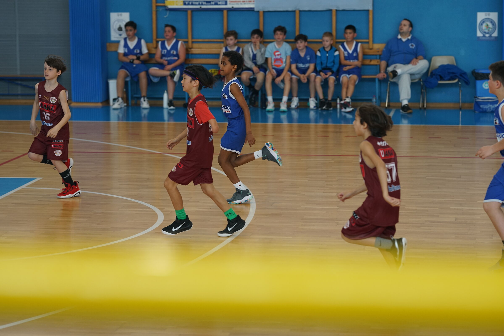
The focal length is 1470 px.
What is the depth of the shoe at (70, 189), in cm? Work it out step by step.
Edges: (57, 194), (80, 194)
Actual size parallel to the image plane ≈ 21.6 cm
Apparent size = 80 − 57 = 23 px
Depth = focal length × actual size ÷ apparent size = 1470 × 21.6 ÷ 23 = 1380.5 cm
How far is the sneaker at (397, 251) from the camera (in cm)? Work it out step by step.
Edges: (402, 237), (397, 268)
Actual size parallel to the image plane ≈ 20.8 cm
Apparent size = √((402 − 397)² + (268 − 237)²) = 31 px
Depth = focal length × actual size ÷ apparent size = 1470 × 20.8 ÷ 31 = 986.3 cm
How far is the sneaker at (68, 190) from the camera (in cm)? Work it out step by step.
Edges: (57, 194), (80, 194)
Actual size parallel to the image plane ≈ 21.8 cm
Apparent size = 80 − 57 = 23 px
Depth = focal length × actual size ÷ apparent size = 1470 × 21.8 ÷ 23 = 1393.3 cm
